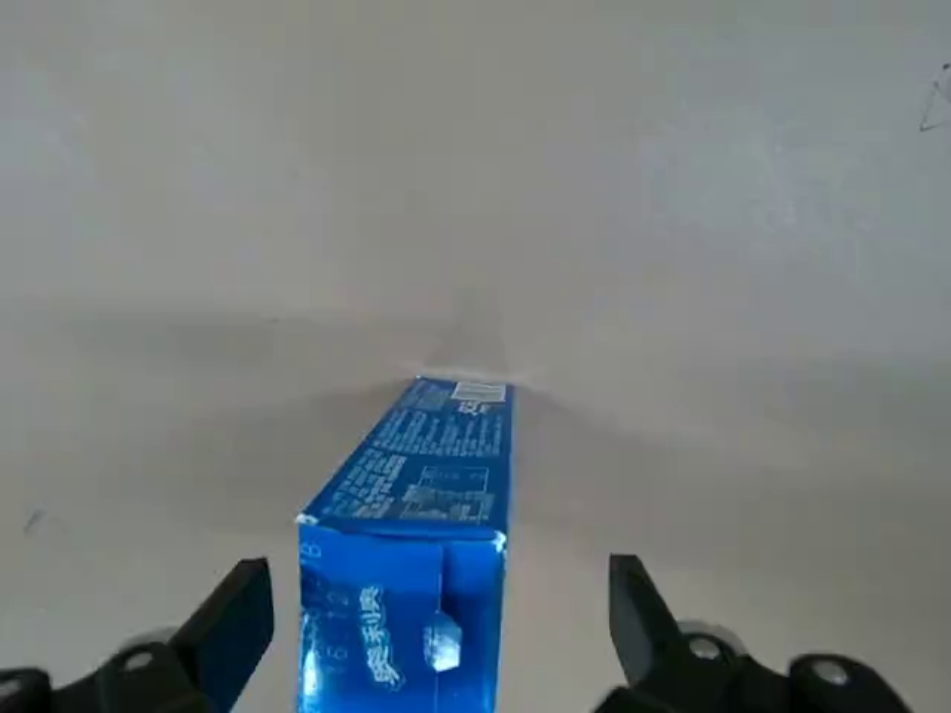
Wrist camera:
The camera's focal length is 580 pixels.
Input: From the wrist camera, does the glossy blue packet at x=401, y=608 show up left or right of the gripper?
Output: Left
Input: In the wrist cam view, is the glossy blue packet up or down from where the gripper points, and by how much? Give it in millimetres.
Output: Down: 5 mm
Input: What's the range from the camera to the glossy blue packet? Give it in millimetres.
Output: 142 mm
